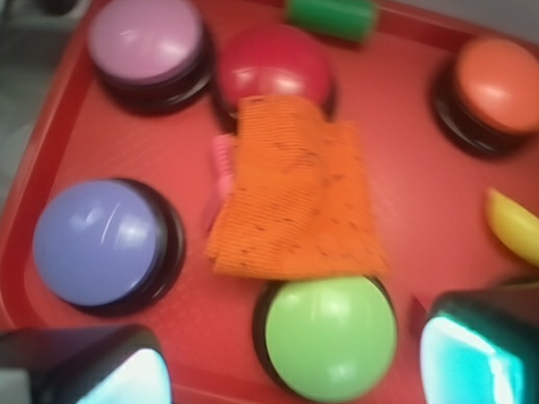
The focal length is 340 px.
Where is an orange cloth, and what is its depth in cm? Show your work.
Position in the image: (293, 220)
Edges: (297, 96), (297, 279)
Span in pixels = 279 - 96 = 183 px
Real span ≈ 10.2 cm
Depth = focal length · real span / span in pixels = 340 · 10.2 / 183 = 19.0 cm
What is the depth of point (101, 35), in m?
0.205
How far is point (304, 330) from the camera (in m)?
0.177
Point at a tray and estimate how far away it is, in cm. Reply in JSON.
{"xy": [430, 185], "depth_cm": 23.5}
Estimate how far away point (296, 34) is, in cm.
21.2
